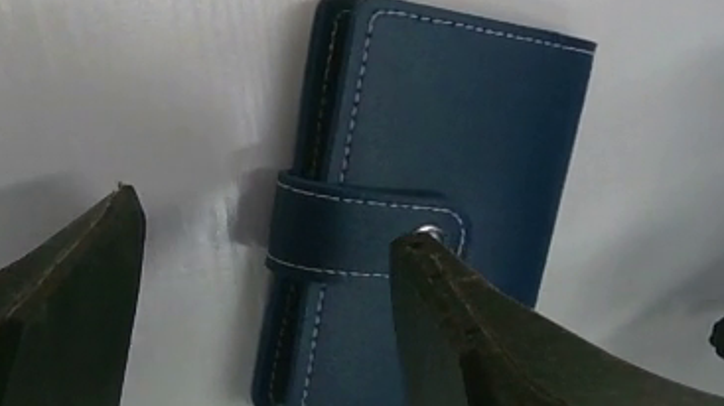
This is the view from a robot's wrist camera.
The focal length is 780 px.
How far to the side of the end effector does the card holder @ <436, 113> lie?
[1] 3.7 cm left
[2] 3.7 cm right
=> [2]
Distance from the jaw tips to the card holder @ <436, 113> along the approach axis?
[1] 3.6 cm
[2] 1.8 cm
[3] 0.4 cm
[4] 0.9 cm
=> [1]
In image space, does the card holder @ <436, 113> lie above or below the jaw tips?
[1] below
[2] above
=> [2]
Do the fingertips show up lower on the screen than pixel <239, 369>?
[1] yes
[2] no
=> [2]
